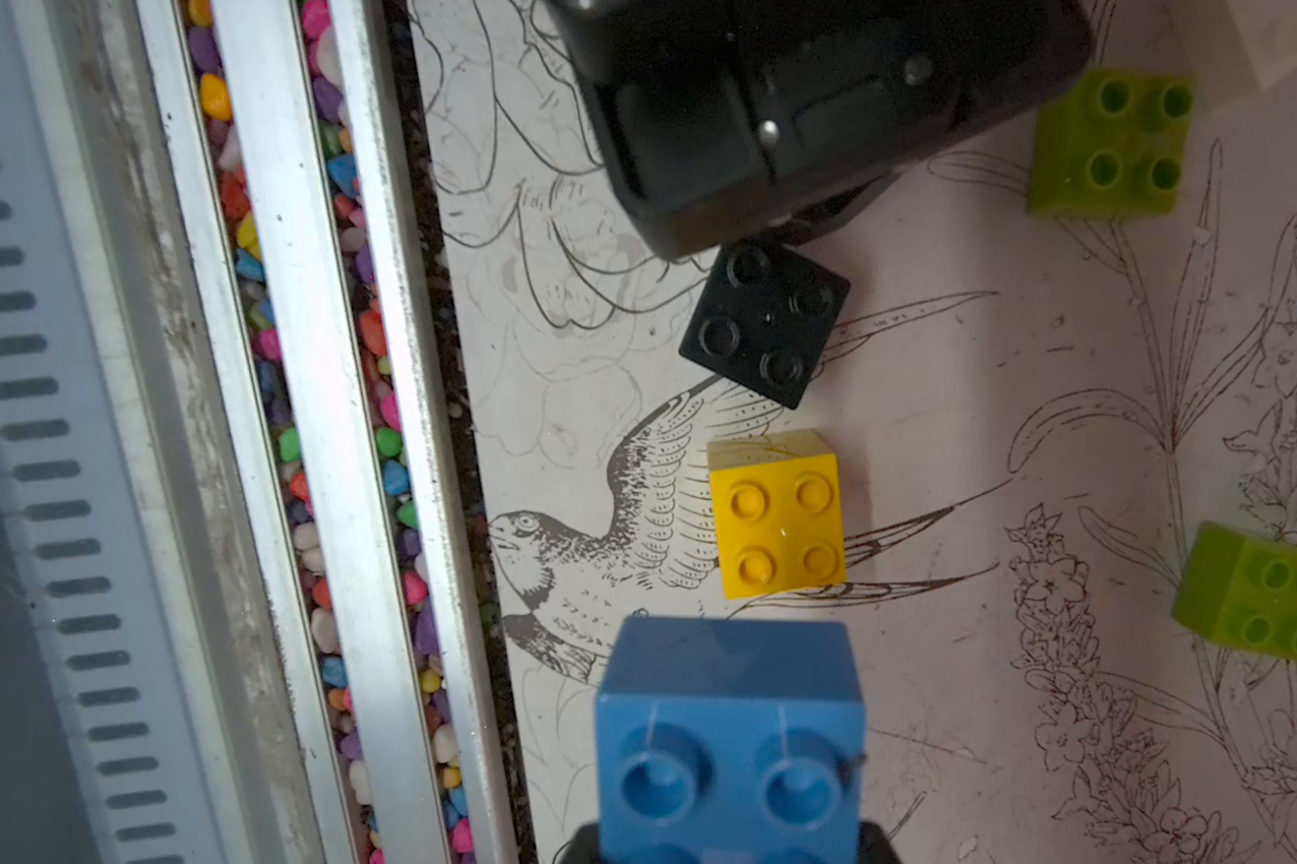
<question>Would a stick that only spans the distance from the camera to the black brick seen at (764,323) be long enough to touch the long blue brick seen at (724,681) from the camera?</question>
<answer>Yes.</answer>
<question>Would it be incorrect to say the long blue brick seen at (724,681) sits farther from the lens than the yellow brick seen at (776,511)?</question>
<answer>Yes.</answer>
